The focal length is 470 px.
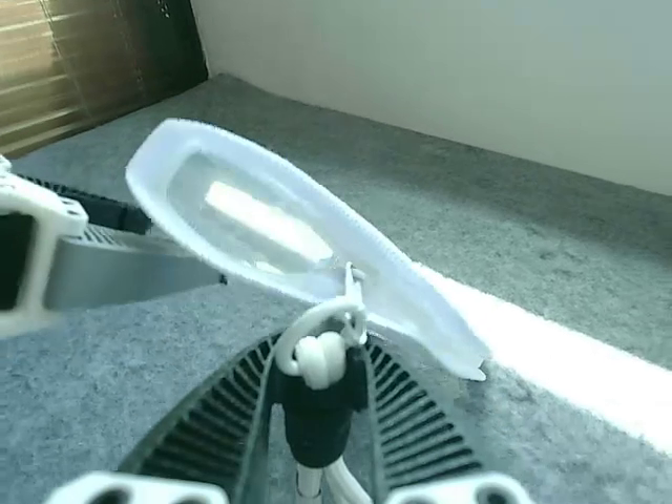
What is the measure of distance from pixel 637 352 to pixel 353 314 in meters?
0.260

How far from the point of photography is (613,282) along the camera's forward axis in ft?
1.146

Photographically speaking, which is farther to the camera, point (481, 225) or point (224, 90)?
point (224, 90)

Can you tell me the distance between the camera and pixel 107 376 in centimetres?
31.7

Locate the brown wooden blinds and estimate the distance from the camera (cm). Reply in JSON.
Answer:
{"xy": [63, 63], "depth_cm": 63.3}

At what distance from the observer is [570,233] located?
1.299 feet

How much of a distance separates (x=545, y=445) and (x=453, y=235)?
0.618 ft

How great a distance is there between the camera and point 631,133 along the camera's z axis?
0.418m

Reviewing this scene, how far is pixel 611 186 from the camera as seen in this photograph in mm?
445

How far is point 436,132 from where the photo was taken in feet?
1.789

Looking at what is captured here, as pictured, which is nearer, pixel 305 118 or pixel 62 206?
pixel 62 206

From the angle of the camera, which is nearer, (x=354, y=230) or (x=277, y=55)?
(x=354, y=230)

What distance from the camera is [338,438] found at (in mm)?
124

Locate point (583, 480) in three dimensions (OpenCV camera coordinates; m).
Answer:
(0.121, 0.118, 0.245)

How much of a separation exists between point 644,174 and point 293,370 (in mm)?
434

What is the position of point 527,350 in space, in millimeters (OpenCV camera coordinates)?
(117, 64, 310)

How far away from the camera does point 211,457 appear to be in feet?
0.273

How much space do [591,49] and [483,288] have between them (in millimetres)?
228
